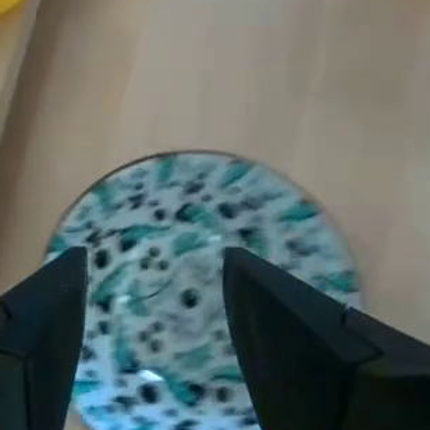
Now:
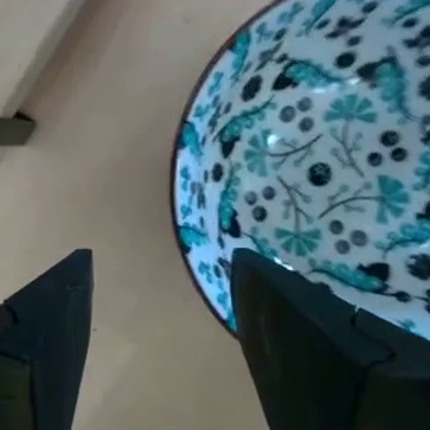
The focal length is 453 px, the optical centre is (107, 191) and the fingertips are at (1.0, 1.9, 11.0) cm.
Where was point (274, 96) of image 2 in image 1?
[128, 256]
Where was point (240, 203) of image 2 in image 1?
[135, 344]
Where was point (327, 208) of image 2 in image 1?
[207, 321]
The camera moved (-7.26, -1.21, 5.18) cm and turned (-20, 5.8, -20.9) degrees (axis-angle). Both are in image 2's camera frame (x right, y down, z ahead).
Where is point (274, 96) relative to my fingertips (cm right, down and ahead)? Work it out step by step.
Same point in image 1: (128, 256)
Lens distortion: small
Corrected for the turn = (128, 256) rotated by (20, -5.8, 20.9) degrees = (87, 94)
Parallax in x = 87 - 274 = -187 px
Pixels from centre = 87 - 107 = -20 px
Depth = (focal length * move right - pixels from centre * move ahead) / parallax = (453 * (-7.26) - (-20) * 5.18) / (-187) = (-3288.78 - (-103.6)) / (-187) = -3185.18 / (-187) = 17.0 cm
Right of the camera = (x - centre x) * depth / focal length = (274 - 107) * 17.0 / 453 = 6.3 cm
Down from the camera = (y - centre y) * depth / focal length = (96 - 191) * 17.0 / 453 = -3.6 cm
From the fingertips = (right, down, depth) - fingertips = (6.3, -3.6, 17.0) - (1.0, 1.9, 11.0) = (5.3, -5.5, 6.0) cm
Between the fingers? no
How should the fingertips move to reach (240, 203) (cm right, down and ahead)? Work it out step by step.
Same point in image 1: (135, 344)
Lens distortion: small
Corrected for the turn = (135, 344) rotated by (20, -5.8, 20.9) degrees = (64, 176)
Parallax in x = 64 - 240 = -176 px
Pixels from centre = 64 - 107 = -43 px
Depth = (focal length * move right - pixels from centre * move ahead) / parallax = (453 * (-7.26) - (-43) * 5.18) / (-176) = (-3288.78 - (-222.74)) / (-176) = -3066.04 / (-176) = 17.4 cm
Right of the camera = (x - centre x) * depth / focal length = (240 - 107) * 17.4 / 453 = 5.1 cm
Down from the camera = (y - centre y) * depth / focal length = (203 - 191) * 17.4 / 453 = 0.5 cm
From the fingertips = (right, down, depth) - fingertips = (5.1, 0.5, 17.4) - (1.0, 1.9, 11.0) = (4.1, -1.4, 6.4) cm
Between the fingers? no
